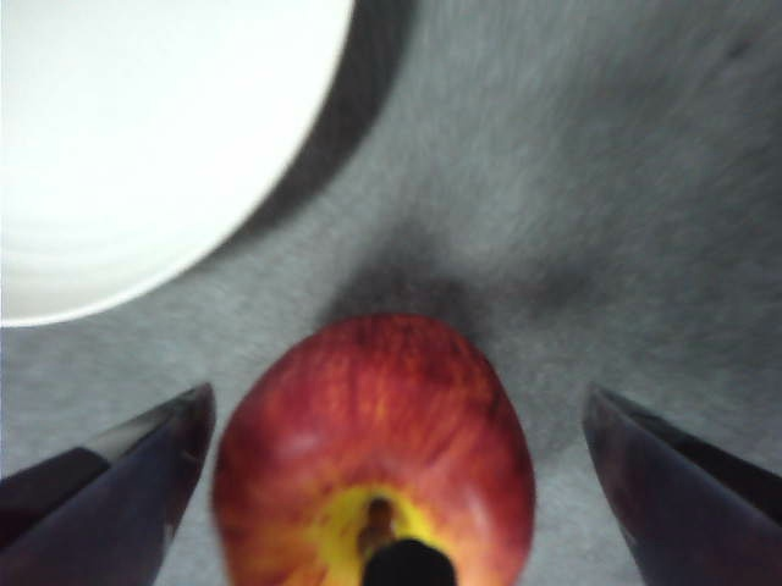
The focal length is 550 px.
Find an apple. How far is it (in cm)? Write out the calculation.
Position in the image: (379, 436)
Edge pixels: (219, 449), (527, 449)
Size in pixels = 527 − 219 = 308 px
Real size ≈ 6.1 cm
Distance from the camera = focal length × real size / size in pixels = 550 × 6.1 / 308 = 10.9 cm
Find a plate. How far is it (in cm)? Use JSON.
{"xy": [155, 116], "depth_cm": 16.3}
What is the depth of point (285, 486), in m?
0.100
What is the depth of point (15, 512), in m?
0.073
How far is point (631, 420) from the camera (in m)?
0.112
